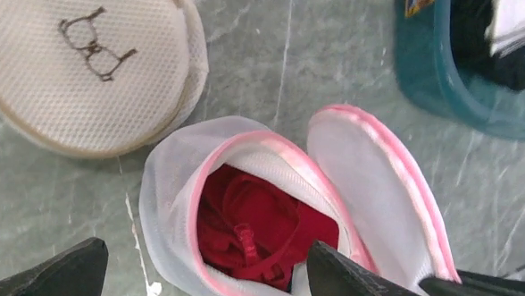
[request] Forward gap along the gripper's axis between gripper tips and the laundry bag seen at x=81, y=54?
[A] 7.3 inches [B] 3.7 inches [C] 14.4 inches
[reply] A
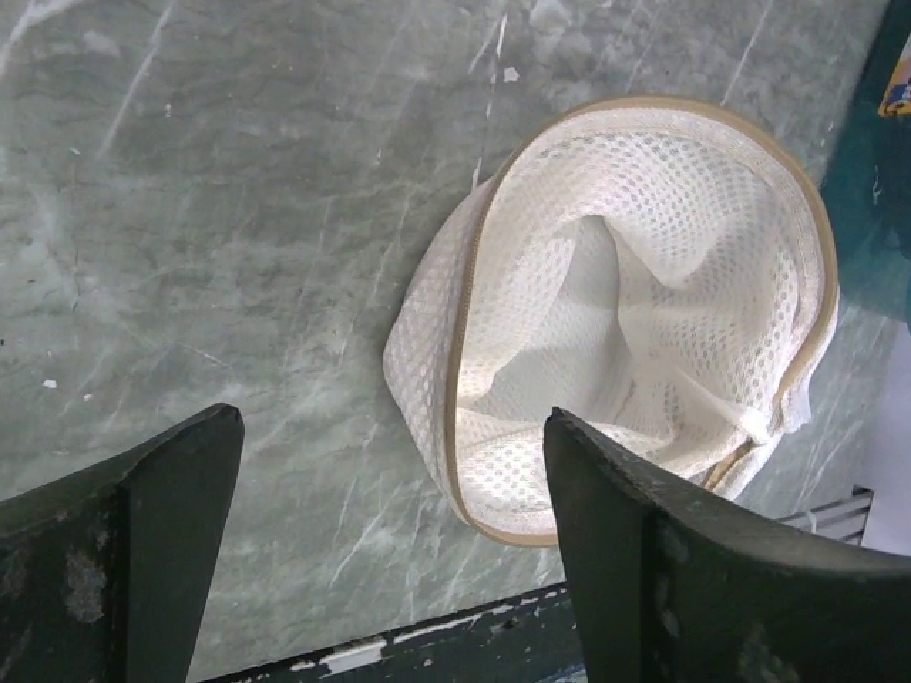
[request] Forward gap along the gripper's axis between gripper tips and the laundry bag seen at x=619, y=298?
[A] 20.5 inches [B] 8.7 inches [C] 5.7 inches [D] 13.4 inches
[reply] C
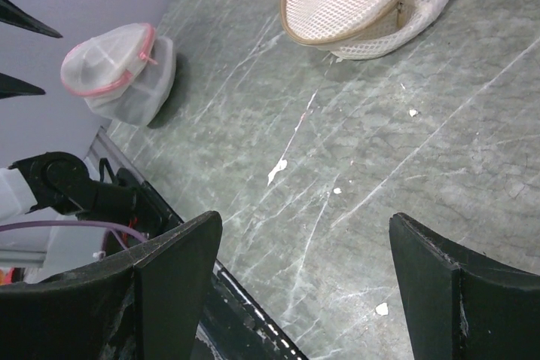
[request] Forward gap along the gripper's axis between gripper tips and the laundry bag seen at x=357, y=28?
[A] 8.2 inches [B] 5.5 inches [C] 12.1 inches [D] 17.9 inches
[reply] A
